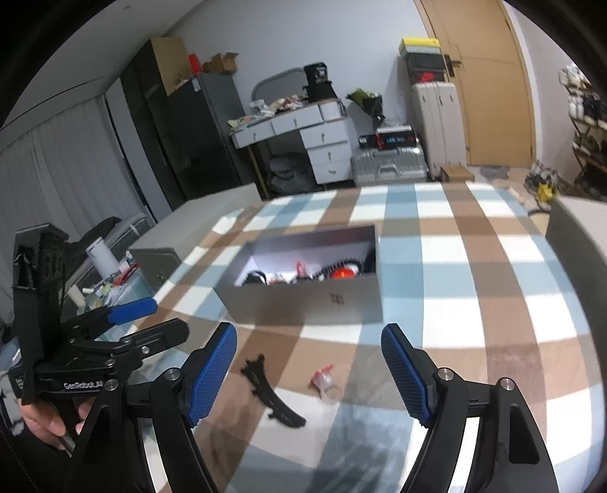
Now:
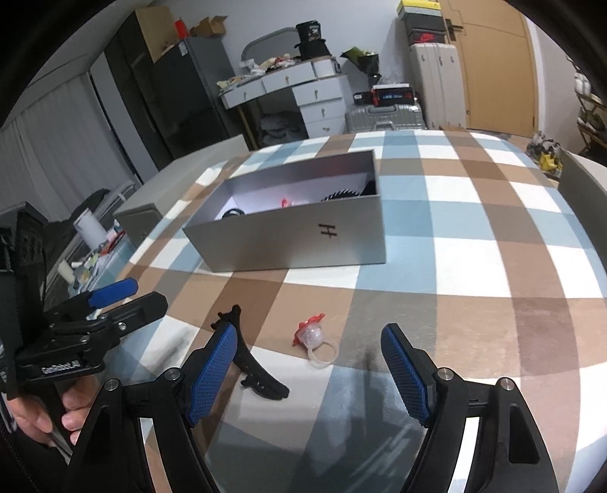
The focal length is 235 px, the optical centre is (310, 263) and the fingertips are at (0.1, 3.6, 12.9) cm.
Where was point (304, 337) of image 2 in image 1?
[318, 381]
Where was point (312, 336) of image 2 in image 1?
[324, 380]
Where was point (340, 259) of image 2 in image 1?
[345, 318]
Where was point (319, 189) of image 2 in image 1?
[329, 255]
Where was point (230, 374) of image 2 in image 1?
[257, 407]
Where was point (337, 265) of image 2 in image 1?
[343, 323]
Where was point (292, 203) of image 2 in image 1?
[306, 268]
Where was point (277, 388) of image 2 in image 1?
[295, 418]
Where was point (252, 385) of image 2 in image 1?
[277, 417]
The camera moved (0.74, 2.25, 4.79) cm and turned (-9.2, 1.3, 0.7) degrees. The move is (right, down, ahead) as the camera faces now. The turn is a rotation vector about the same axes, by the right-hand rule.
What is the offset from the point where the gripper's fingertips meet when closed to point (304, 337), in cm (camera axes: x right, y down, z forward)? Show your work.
In image 1: (318, 381)
Lens distortion: small
Without the rotation = (318, 381) rotated by (9.2, -1.3, -0.7) degrees = (313, 337)
Parallax in x = 313 - 304 = 9 px, too small to triangulate
Estimated depth ≈ 14.5 cm
Right of the camera ≈ -0.4 cm
Down from the camera ≈ 4.8 cm
From the fingertips = (right, down, depth) - fingertips = (-0.4, 4.8, 14.5) - (0.1, 3.6, 12.9) = (-0.5, 1.2, 1.6) cm
Between the fingers? maybe
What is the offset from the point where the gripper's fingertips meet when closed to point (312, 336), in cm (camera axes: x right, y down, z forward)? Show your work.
In image 1: (324, 380)
Lens distortion: small
Without the rotation = (324, 380) rotated by (9.2, -1.3, -0.7) degrees = (319, 336)
Parallax in x = 319 - 312 = 7 px, too small to triangulate
Estimated depth ≈ 14.5 cm
Right of the camera ≈ 0.1 cm
Down from the camera ≈ 4.7 cm
From the fingertips = (right, down, depth) - fingertips = (0.1, 4.7, 14.5) - (0.1, 3.6, 12.9) = (0.0, 1.1, 1.6) cm
Between the fingers? maybe
